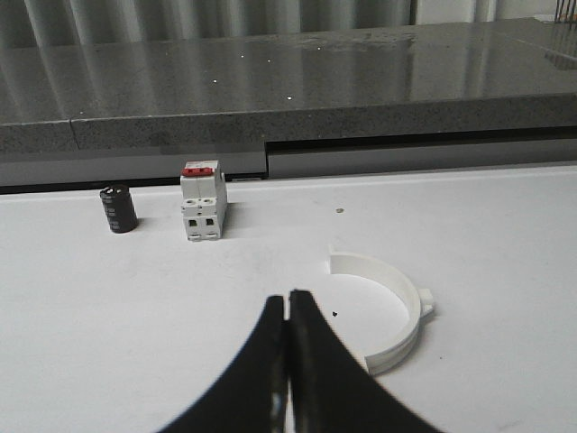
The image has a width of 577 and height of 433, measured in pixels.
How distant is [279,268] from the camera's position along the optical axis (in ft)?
1.384

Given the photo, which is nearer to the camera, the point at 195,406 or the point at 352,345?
the point at 195,406

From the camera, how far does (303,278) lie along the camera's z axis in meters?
0.406

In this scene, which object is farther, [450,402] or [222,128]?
[222,128]

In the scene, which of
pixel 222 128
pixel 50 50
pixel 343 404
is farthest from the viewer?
pixel 50 50

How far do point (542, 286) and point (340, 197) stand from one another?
0.763 feet

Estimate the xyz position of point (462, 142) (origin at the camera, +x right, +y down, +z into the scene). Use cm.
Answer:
(23.1, -8.4, 58.5)

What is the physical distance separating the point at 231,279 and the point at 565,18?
106.0 cm

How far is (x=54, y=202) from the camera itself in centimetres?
56.6

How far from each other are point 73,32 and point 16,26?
0.134m

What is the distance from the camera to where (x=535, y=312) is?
353 millimetres

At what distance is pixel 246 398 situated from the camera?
6.9 cm

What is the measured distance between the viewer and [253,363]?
0.080 meters

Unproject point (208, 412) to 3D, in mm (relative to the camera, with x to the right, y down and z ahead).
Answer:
(-11, 30, 66)

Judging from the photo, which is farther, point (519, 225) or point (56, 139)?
point (56, 139)

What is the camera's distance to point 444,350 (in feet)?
1.065

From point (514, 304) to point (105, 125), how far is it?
0.478m

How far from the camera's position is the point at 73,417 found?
294 millimetres

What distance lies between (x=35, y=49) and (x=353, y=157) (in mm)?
858

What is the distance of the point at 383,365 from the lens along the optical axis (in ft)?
1.007

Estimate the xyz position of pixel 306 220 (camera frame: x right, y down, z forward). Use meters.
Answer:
(0.023, 0.016, 0.495)

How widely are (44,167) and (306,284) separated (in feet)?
1.284

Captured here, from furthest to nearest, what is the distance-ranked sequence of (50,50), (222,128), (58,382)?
(50,50) > (222,128) > (58,382)
